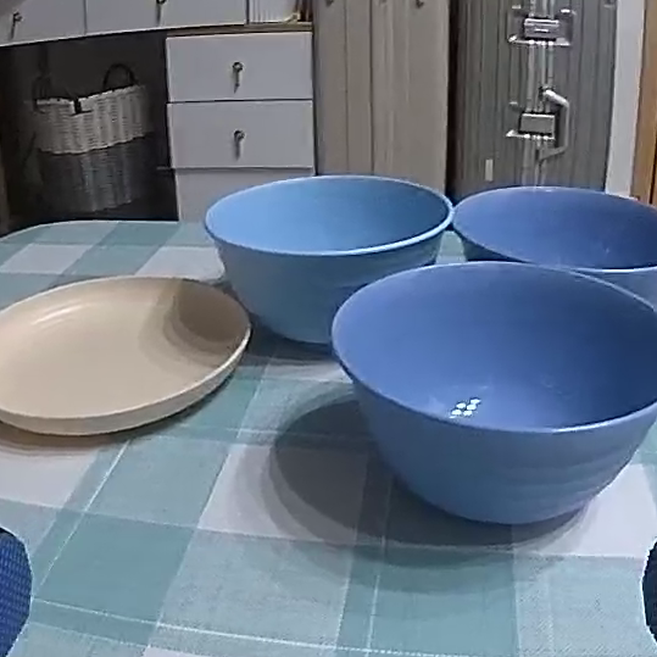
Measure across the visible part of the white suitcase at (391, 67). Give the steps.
Actual span ≈ 29.1 cm
Opposite edges: (315, 66), (449, 68)
Span in pixels = √((449 - 315)² + (68 - 66)²) = 134 px
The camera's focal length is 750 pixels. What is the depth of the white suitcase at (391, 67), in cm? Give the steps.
Depth = focal length × actual span / span in pixels = 750 × 29.1 / 134 = 162.9 cm
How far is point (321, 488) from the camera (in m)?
0.376
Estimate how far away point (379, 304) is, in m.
0.388
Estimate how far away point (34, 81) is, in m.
1.951
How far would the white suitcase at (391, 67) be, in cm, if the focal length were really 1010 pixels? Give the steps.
Depth = focal length × actual span / span in pixels = 1010 × 29.1 / 134 = 219.3 cm
